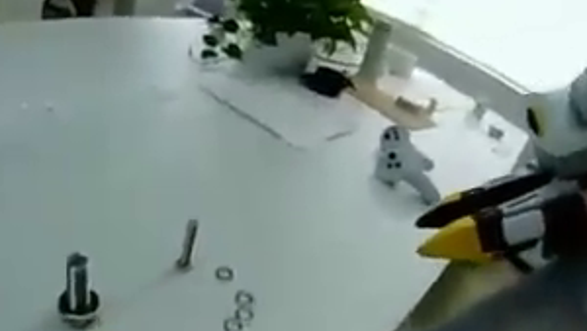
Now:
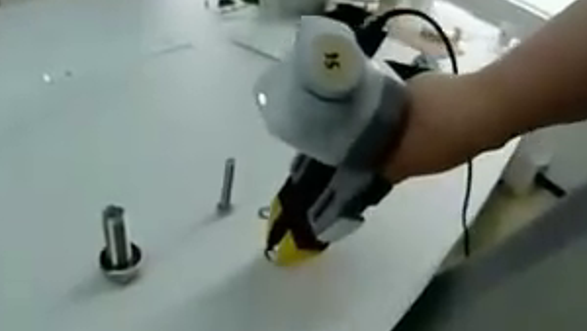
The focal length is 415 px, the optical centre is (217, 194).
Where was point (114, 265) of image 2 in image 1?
[72, 309]
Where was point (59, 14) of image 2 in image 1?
[46, 41]
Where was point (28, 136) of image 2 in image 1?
[2, 165]
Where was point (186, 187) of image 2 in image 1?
[150, 238]
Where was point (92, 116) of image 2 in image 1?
[66, 155]
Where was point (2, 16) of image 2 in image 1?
out of view
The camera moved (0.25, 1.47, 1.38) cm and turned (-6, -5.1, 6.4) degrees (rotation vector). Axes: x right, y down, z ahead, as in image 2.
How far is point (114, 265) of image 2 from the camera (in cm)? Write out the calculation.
Same point in image 1: (72, 309)
Lens distortion: too large to triangulate
Estimated depth ≈ 32.6 cm
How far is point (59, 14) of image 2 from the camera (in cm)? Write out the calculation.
Same point in image 1: (46, 41)
Lens distortion: too large to triangulate
Estimated depth ≈ 89.2 cm
